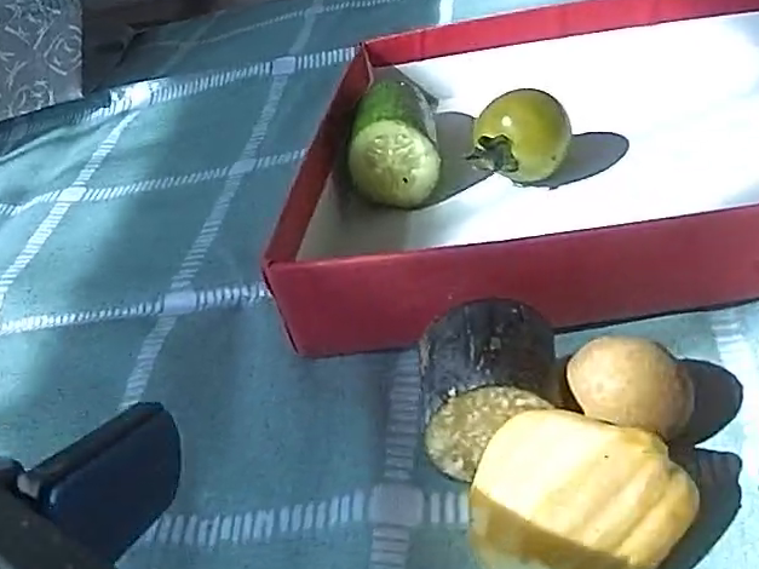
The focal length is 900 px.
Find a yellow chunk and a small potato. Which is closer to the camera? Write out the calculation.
Yellow chunk: at (586, 513), depth ~ 17.1 cm
Small potato: at (631, 386), depth ~ 20.3 cm
Depths: 17.1 < 20.3
Closer to the camera: yellow chunk
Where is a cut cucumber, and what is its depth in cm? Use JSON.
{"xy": [395, 144], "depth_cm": 32.2}
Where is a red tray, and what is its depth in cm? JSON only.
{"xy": [749, 259], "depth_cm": 23.9}
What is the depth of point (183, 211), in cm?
37.2
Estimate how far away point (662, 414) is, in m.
0.201
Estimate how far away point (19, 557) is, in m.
0.075
